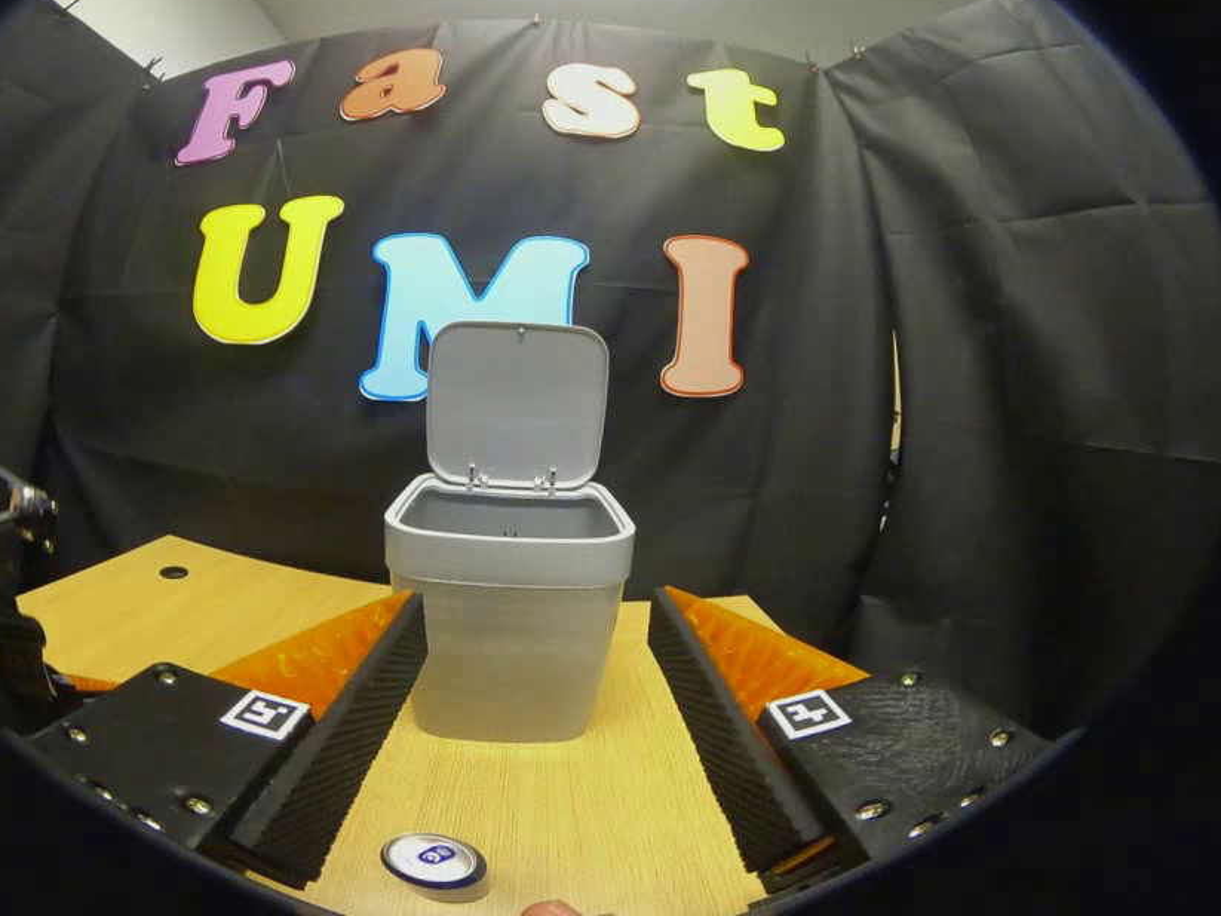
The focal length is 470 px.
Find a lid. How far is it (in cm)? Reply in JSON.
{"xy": [517, 371], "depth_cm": 49.2}
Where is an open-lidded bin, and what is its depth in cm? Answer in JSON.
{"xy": [505, 527], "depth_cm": 52.2}
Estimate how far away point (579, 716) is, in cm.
35.6
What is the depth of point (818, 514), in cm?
72.7
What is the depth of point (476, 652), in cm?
33.1
